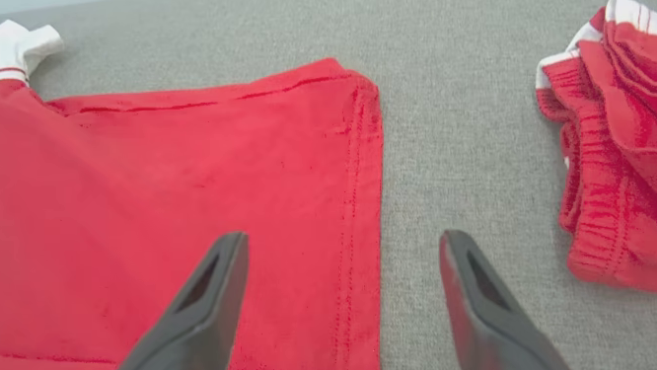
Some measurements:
the depth at the point at (78,341)? Answer in a sentence.
Looking through the camera, the point at (78,341) is about 20.6 cm away.
What's the camera depth reading for the shirt at (74,216)? Tell me briefly.
The shirt at (74,216) is at a depth of 23.6 cm.
Estimate the distance from the camera to the point at (86,6). Answer in a sentence.
In camera coordinates, the point at (86,6) has a depth of 45.5 cm.
Is the point at (405,329) less than 45 cm out from the lens? Write 1 for yes and 0 for no.
1
